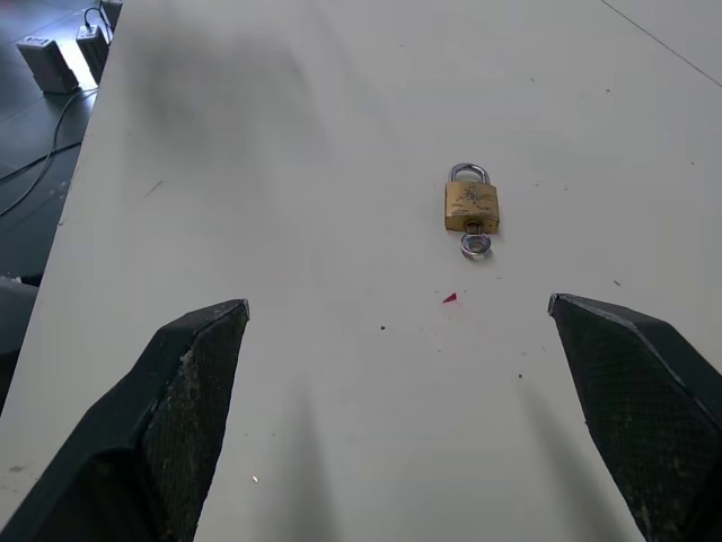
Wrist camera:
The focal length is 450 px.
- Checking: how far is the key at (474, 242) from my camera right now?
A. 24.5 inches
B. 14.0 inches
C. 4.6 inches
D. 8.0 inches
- D
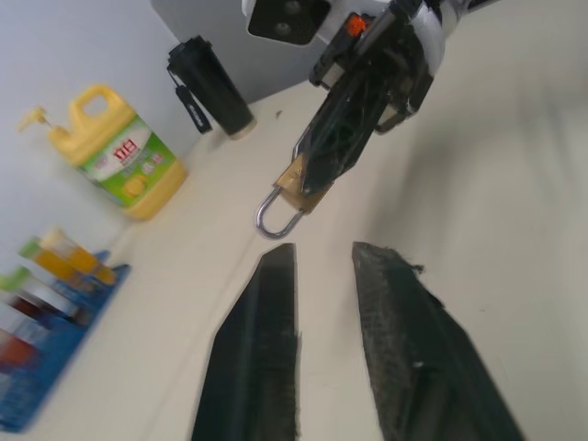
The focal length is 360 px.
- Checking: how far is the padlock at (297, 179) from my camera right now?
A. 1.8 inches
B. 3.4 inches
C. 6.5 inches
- C
